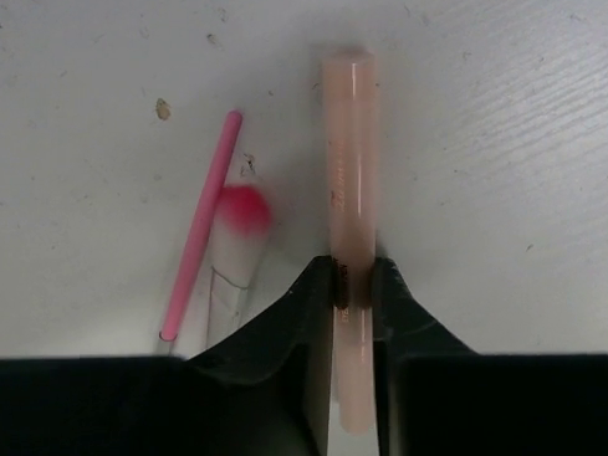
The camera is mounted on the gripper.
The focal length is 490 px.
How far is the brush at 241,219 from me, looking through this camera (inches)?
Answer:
It's about 5.5 in away.
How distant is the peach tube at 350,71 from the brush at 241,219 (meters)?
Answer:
Somewhere around 0.053 m.
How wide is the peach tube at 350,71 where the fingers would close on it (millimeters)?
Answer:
About 13 mm across.
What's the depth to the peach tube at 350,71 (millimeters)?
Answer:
I'd estimate 116 mm.
